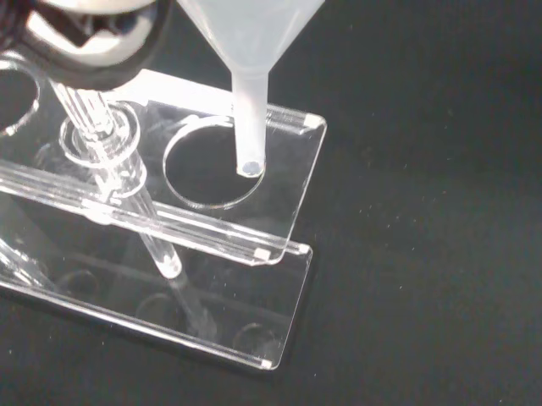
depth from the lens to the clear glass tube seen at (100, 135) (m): 0.234
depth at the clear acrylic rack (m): 0.223
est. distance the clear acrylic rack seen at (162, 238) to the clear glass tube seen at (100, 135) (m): 0.056
